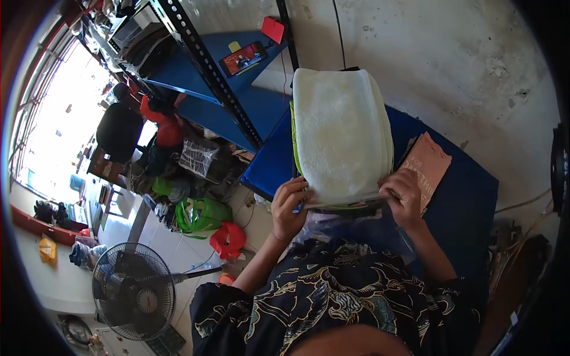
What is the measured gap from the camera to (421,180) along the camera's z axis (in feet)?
1.593

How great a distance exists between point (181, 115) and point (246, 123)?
1.022 meters

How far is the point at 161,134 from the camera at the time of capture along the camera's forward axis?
1.238 meters

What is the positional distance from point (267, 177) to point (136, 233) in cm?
196.1

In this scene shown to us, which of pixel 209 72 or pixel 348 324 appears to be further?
pixel 209 72

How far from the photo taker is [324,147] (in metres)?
0.318

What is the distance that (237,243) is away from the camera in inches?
49.98

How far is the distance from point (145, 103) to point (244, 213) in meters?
1.302

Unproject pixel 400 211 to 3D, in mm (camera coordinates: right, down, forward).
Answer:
(199, 72, 269)

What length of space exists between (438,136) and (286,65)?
33.94 inches

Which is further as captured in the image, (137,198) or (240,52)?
(137,198)

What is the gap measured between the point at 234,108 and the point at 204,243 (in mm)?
1296

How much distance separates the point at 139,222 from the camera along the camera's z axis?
60.61 inches

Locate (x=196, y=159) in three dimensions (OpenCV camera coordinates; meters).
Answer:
(-0.628, -0.076, 1.162)

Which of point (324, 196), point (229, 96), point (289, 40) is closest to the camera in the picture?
point (324, 196)

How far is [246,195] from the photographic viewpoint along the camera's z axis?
1439mm

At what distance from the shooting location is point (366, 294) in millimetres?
186

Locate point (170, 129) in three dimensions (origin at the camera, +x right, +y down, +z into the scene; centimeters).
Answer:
(-98.3, -34.0, 129.0)

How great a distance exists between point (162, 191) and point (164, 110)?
659 mm

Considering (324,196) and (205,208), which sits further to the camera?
(205,208)

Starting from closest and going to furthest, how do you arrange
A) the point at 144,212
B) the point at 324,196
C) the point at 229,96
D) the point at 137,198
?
1. the point at 324,196
2. the point at 229,96
3. the point at 144,212
4. the point at 137,198

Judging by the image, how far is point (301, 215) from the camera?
0.343 m

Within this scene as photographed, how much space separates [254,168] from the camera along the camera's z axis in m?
0.713
